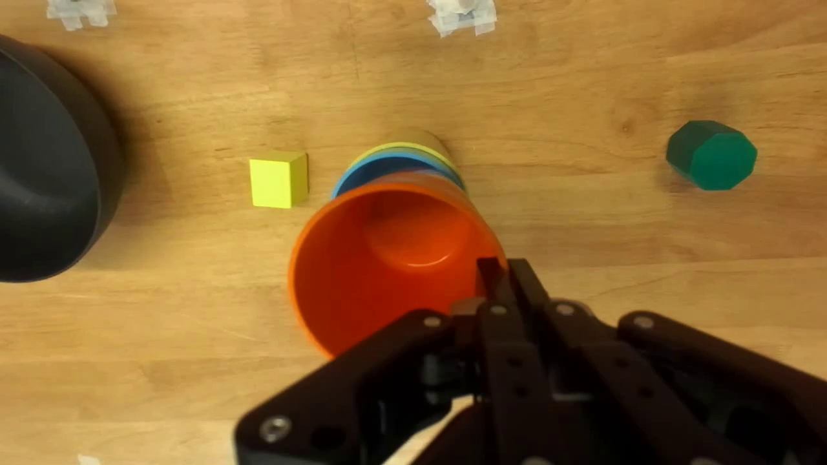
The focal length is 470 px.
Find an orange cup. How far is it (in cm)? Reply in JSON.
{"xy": [391, 244], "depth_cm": 23.7}
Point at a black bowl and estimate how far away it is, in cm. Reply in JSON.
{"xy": [61, 159], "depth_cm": 35.8}
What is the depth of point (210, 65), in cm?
32.5
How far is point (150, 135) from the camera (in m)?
0.349
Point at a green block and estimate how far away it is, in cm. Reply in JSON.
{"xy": [711, 150], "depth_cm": 29.2}
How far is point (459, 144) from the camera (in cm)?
33.7
